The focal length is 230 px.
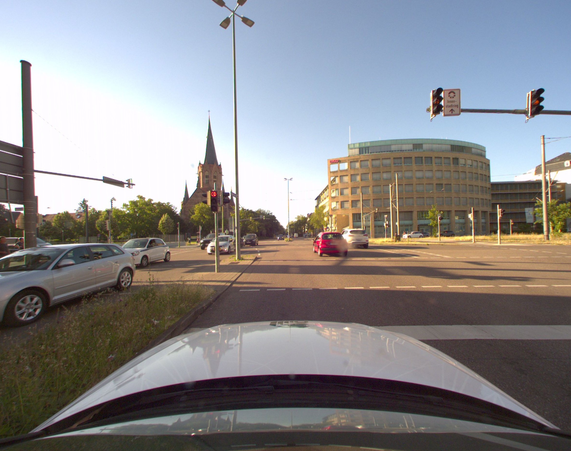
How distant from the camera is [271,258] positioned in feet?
44.9

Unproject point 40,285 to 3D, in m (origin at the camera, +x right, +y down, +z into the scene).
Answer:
(-4.69, 1.15, 4.49)

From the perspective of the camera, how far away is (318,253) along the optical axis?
52.3ft

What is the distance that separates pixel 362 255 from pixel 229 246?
9997 mm

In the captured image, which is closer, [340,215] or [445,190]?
[445,190]

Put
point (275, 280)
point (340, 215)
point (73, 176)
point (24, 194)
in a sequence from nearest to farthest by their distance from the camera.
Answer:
1. point (275, 280)
2. point (24, 194)
3. point (73, 176)
4. point (340, 215)

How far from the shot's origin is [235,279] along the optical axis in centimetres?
766

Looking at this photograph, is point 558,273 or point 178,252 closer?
point 558,273

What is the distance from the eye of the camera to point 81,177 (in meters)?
16.6

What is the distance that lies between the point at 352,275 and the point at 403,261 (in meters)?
4.71

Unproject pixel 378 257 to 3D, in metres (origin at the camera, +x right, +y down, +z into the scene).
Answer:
(5.24, 1.78, 13.23)

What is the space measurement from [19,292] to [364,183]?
215 ft

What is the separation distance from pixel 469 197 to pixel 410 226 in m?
19.1

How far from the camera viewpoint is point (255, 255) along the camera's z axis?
1589cm

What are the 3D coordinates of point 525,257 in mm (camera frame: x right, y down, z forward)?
(12582, 1644, 12231)

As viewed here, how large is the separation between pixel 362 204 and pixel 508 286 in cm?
5498

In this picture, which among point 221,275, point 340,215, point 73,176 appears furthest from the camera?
point 340,215

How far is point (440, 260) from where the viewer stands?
11.2 meters

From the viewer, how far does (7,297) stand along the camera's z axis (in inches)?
161

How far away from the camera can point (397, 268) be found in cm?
934

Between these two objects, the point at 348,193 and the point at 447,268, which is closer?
the point at 447,268

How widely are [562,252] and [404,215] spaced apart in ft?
164

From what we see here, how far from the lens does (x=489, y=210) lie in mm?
68791
